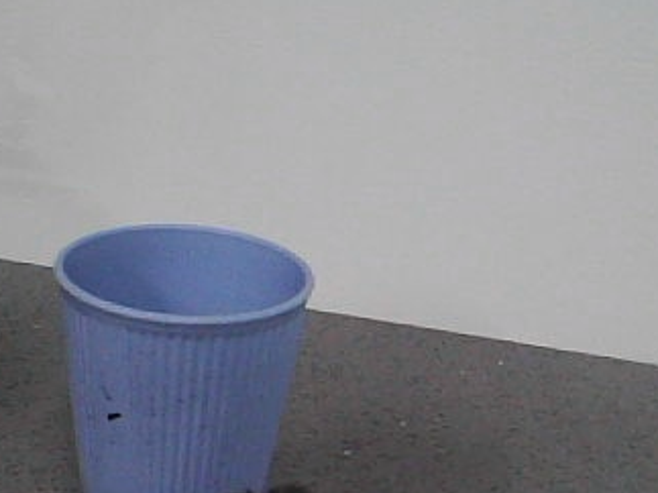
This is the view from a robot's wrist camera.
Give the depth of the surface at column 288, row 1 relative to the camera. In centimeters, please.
52.0 cm
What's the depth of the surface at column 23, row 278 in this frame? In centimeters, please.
56.2 cm
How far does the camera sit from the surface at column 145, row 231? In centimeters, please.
34.9 cm
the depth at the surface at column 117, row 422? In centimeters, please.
29.5 cm
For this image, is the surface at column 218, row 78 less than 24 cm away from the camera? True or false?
False
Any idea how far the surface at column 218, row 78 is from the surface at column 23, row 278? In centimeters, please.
16.0 cm
